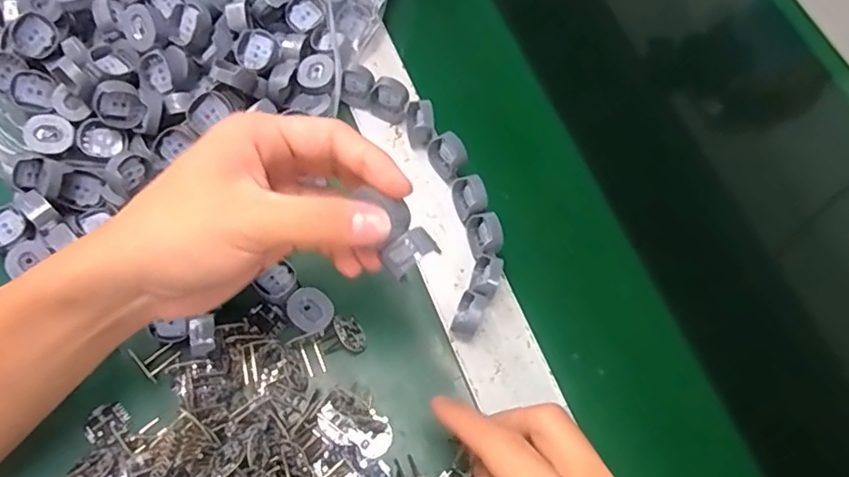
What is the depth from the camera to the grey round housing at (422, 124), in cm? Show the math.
Opposite edges: (419, 99), (422, 148)
Actual span across the view ≈ 3.3 cm
Span in pixels = √((422 − 419)² + (148 − 99)²) = 49 px
Focal length ≈ 590 px
Distance from the camera = focal length × actual span / span in pixels = 590 × 3.3 / 49 = 39.7 cm
